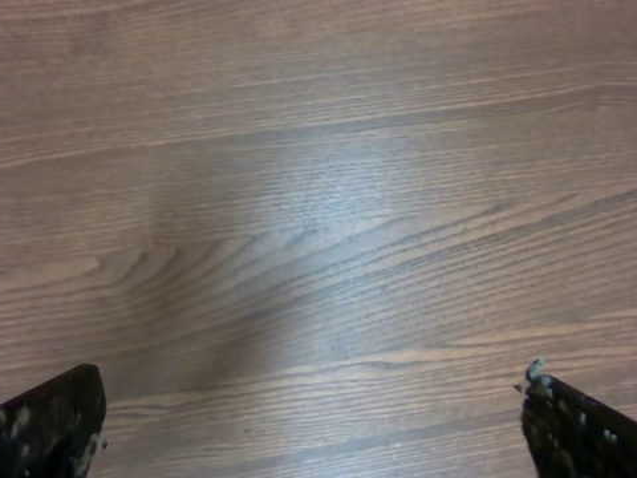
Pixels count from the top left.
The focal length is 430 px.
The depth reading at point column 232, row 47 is 38.2 centimeters.
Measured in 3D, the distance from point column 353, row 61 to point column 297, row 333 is 25.1 centimeters.
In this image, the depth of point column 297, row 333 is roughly 37.9 centimeters.
